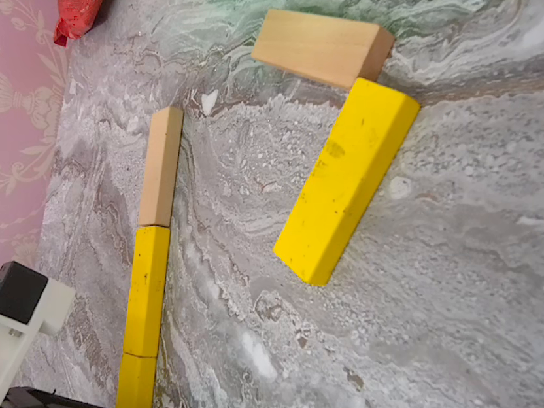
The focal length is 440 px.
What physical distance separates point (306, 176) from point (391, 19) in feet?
0.271

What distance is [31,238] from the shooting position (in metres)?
0.632

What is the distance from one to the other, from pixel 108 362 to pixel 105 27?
0.386 metres

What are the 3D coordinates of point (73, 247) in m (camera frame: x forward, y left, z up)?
(0.482, 0.231, -0.047)

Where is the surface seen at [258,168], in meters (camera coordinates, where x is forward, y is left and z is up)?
(0.277, 0.010, 0.020)

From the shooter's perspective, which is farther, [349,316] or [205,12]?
[205,12]

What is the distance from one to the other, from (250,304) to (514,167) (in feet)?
0.482

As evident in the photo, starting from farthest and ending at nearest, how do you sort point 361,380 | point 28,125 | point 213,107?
point 28,125, point 213,107, point 361,380

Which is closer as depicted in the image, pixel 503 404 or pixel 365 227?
pixel 503 404

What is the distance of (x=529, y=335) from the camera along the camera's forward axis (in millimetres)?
160

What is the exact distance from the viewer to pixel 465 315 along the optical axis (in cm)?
17.5

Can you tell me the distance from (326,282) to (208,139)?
0.485 ft

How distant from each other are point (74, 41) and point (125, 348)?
1.592 feet

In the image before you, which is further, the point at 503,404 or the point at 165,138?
the point at 165,138

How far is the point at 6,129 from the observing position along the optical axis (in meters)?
0.616

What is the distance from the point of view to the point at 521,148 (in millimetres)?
175

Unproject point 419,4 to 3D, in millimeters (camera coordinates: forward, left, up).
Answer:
(219, -67, 86)

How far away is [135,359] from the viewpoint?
310mm

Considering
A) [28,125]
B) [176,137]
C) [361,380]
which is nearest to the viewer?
[361,380]

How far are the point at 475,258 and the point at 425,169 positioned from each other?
0.042 metres

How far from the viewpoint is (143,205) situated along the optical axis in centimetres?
34.5

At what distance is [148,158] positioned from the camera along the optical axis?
0.353 metres

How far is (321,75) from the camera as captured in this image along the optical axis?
23.4 centimetres
